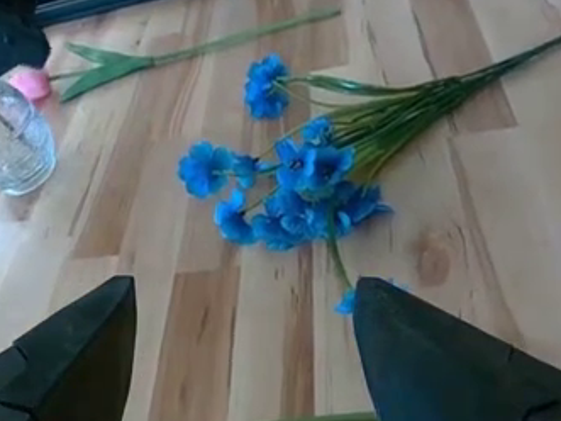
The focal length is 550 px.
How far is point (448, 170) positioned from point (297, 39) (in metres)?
0.210

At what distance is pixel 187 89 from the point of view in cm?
48.9

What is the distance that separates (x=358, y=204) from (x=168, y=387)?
15.3cm

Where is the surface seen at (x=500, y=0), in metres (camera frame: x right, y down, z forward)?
(0.176, -0.170, 0.474)

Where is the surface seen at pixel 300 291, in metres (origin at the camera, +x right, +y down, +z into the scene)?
(0.010, 0.046, 0.322)

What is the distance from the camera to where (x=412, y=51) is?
452 millimetres

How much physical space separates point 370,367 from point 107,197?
34.6cm

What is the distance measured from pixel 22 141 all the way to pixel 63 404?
412 millimetres

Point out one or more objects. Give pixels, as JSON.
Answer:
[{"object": "pink bud", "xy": [24, 84]}, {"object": "clear vase", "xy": [4, 138]}]

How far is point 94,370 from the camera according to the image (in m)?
0.073

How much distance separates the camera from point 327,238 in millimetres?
339

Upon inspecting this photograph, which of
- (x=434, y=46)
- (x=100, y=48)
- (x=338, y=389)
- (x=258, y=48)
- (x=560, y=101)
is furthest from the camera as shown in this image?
(x=100, y=48)

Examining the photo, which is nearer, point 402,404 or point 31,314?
point 402,404

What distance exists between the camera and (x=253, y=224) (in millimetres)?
347

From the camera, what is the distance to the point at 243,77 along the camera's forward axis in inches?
18.96

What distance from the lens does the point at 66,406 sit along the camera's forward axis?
0.206ft

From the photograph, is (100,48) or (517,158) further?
(100,48)

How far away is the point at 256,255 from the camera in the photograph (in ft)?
1.133
